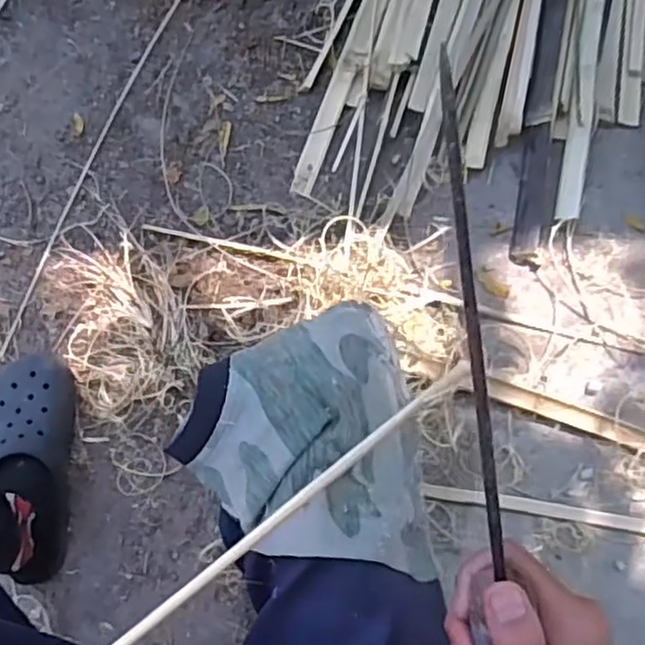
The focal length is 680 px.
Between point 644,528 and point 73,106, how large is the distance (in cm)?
100.3

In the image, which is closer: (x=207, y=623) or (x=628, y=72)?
(x=207, y=623)

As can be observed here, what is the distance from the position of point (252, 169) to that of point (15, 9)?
0.488m

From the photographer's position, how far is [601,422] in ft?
3.094

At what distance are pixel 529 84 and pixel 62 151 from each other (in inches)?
27.97

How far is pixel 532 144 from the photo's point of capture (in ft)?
3.514

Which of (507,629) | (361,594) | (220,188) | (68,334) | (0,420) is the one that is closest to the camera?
(507,629)

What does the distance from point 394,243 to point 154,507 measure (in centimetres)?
49.8

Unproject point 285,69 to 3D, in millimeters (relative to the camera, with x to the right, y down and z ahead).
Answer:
(-67, -400, 1110)

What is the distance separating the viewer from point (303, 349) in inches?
16.85

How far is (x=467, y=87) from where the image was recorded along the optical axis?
42.80 inches

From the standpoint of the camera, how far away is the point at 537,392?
0.950 meters

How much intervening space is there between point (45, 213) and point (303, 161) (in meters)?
0.397

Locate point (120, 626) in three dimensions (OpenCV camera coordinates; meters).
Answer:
(-0.262, 0.392, 0.824)

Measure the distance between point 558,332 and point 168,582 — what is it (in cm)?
62.7

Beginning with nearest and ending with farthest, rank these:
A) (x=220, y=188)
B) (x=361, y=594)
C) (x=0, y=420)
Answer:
1. (x=361, y=594)
2. (x=0, y=420)
3. (x=220, y=188)

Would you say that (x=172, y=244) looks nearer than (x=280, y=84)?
Yes

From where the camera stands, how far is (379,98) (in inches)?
42.61

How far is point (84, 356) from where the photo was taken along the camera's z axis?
0.888 meters

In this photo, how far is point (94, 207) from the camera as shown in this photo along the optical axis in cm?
98.1

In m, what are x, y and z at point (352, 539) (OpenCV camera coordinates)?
(0.016, 0.135, 0.419)

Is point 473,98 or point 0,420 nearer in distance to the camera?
point 0,420

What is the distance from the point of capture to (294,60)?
1.116 metres
